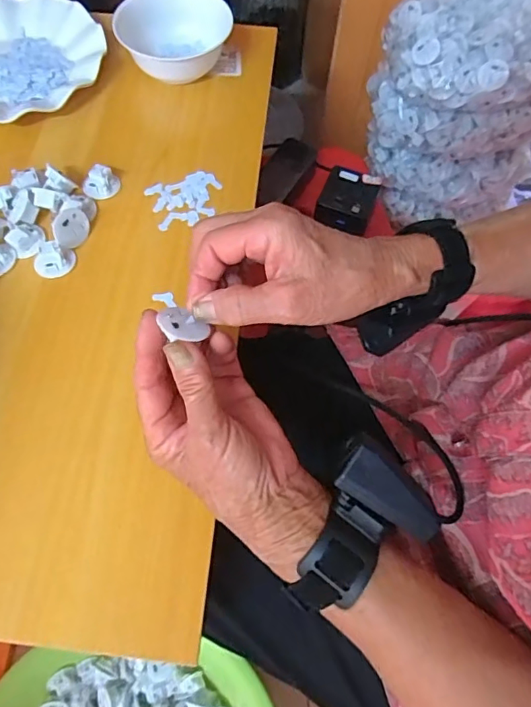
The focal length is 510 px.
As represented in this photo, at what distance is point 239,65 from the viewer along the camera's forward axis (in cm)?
51.4

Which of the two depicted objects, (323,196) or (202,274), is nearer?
(202,274)

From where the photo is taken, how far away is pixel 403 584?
12.22 inches

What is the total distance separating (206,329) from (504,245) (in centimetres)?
20.5

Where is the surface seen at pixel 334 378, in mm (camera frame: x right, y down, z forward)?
(60, 18, 458)

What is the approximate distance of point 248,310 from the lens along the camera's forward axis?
291mm

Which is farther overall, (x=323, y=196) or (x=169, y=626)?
(x=323, y=196)

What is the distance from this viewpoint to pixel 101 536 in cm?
33.9

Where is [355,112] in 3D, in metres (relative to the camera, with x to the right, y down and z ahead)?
(0.148, -0.410, 0.820)

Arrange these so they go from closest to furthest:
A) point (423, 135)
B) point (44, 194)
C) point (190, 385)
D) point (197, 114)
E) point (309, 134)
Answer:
point (190, 385)
point (44, 194)
point (197, 114)
point (423, 135)
point (309, 134)

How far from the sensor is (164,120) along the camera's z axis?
0.49 metres

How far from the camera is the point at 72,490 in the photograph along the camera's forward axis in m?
0.35

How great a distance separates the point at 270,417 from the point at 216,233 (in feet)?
0.41

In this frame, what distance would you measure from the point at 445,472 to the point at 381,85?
538 millimetres

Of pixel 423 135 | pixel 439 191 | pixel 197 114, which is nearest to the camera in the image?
pixel 197 114

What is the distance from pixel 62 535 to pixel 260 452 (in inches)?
5.71

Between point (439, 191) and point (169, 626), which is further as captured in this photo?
point (439, 191)

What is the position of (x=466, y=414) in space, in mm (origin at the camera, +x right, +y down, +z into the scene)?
(152, 43, 398)

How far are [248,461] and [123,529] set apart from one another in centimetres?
10.7

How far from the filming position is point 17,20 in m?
0.52

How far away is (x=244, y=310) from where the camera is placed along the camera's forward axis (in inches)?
11.46

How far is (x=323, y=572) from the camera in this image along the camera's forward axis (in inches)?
11.81

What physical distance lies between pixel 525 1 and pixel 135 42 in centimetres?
43.5
